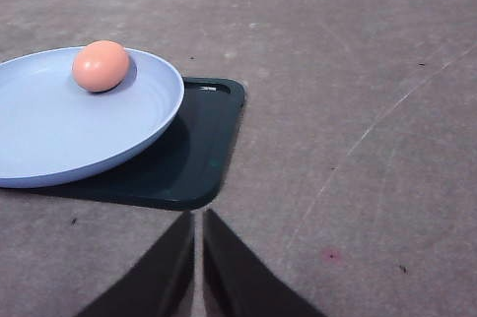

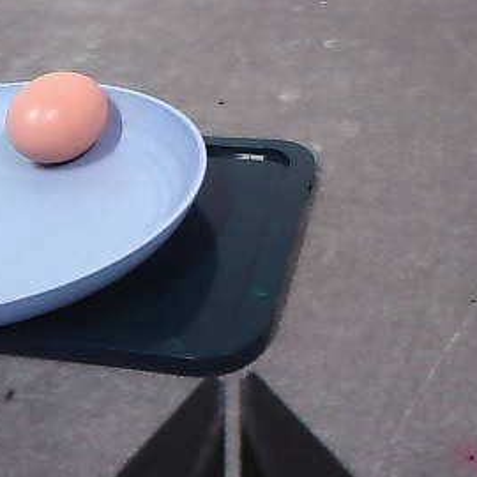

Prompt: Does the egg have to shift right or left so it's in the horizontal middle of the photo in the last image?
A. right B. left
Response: A

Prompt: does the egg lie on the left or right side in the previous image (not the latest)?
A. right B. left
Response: B

